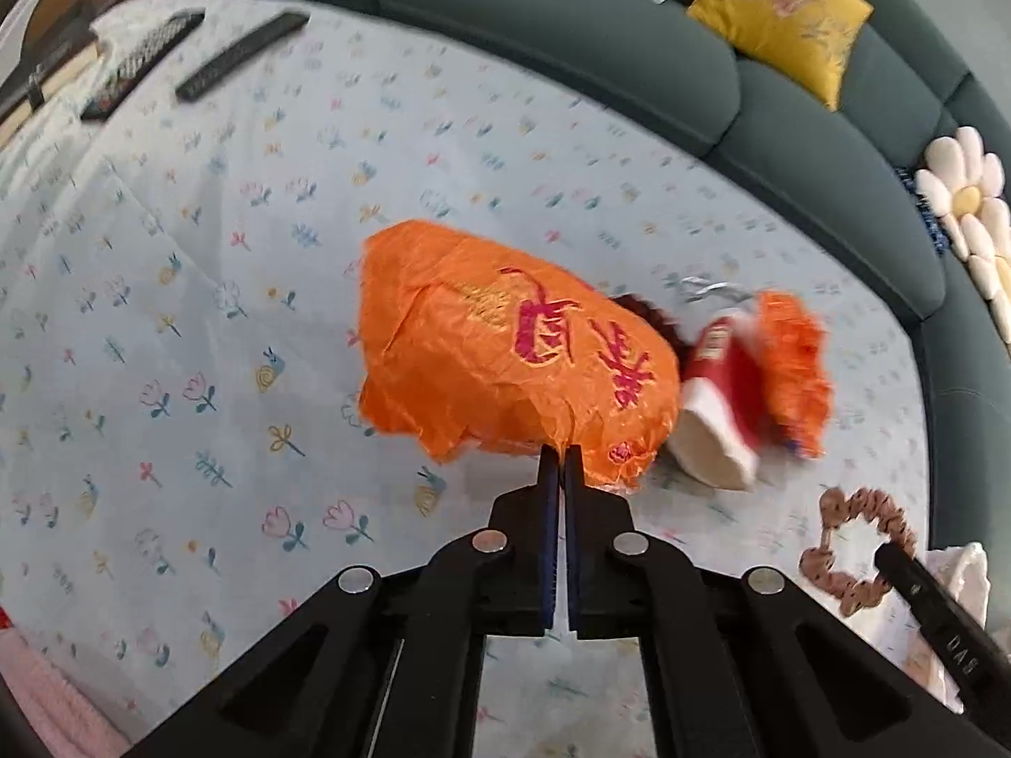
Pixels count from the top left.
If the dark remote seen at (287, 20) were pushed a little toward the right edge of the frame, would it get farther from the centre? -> no
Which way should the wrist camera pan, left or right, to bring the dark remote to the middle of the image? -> left
